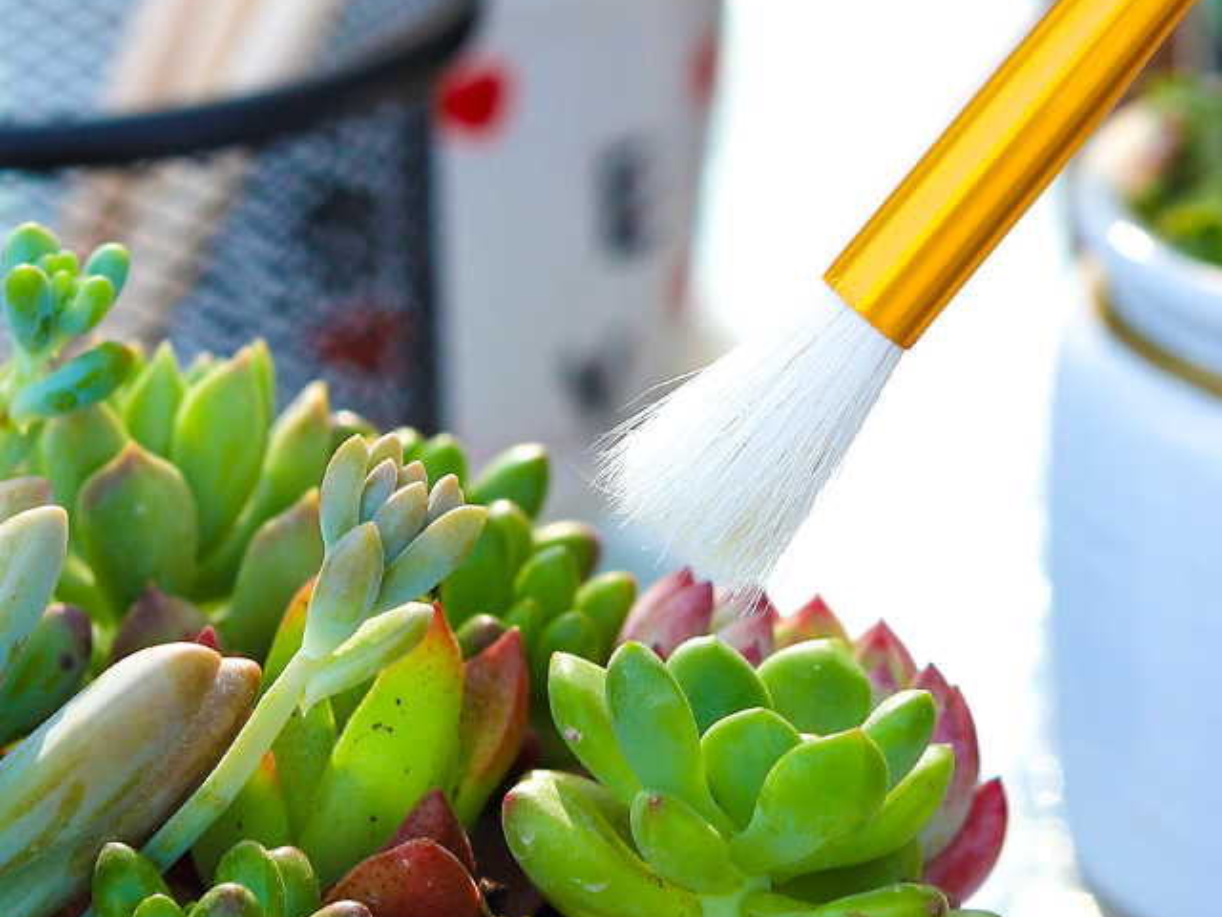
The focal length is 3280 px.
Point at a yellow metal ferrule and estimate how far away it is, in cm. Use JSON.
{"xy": [1022, 125], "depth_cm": 20.6}
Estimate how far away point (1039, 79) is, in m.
0.206
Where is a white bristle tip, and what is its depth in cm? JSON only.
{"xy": [749, 444], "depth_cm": 21.2}
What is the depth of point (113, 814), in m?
0.192
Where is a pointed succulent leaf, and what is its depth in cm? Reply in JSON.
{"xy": [386, 755], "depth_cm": 20.0}
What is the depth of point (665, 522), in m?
0.216
